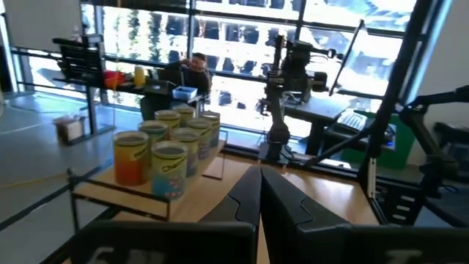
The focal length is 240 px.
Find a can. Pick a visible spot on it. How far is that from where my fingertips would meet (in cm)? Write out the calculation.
Where the fingertips would meet: at (258, 176), depth ≈ 11.0 cm
Can: at (168, 150), depth ≈ 45.1 cm
Ahead = object depth − fingertip depth = 45.1 − 11.0 = 34.1 cm
Right of the fingertips ≈ -13.8 cm
Down from the fingertips ≈ 1.2 cm
Total distance = √(ahead² + right² + down²) = √(34.1² + (-13.8)² + 1.2²) = 36.8 cm
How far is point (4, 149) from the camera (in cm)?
247.1
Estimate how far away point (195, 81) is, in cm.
265.4
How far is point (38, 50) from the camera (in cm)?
356.5
